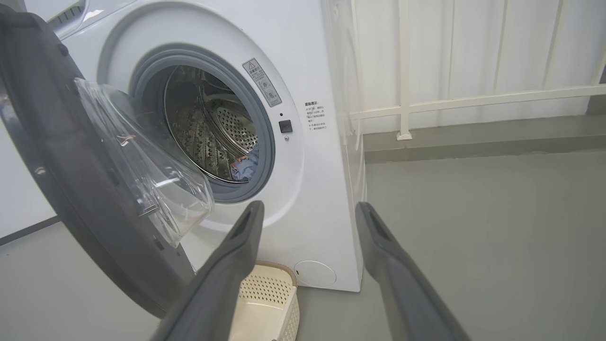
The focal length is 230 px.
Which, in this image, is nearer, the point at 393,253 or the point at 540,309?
the point at 393,253

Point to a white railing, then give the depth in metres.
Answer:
(473, 99), 1.073 metres

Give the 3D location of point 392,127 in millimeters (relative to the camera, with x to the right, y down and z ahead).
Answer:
(507, -349, 1292)

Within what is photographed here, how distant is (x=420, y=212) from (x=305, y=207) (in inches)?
21.46

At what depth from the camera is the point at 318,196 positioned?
18.00 inches

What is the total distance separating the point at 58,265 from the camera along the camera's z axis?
1037 millimetres

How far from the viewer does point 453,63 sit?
3.445 feet

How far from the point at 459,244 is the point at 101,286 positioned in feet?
4.077

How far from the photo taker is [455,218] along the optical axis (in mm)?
766

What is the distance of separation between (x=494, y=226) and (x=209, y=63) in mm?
874

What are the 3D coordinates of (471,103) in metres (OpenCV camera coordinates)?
(0.812, -0.409, 1.083)

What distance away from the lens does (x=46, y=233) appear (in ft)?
4.478

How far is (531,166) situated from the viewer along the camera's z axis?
2.990 ft

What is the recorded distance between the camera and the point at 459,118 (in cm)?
120.3

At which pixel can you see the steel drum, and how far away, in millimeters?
(213, 132), 856 millimeters

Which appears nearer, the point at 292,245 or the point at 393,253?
the point at 393,253

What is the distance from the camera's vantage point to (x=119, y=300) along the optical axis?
76.9 cm

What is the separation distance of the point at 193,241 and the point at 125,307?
366 millimetres

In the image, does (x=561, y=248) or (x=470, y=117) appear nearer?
(x=561, y=248)
